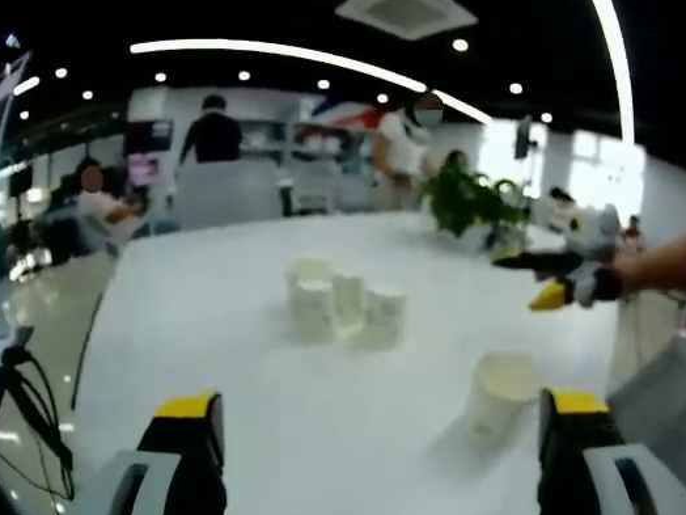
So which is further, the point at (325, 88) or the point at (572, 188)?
the point at (325, 88)

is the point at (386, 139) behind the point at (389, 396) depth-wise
yes

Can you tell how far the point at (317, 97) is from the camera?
5.07 meters

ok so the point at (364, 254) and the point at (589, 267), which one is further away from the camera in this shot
the point at (364, 254)

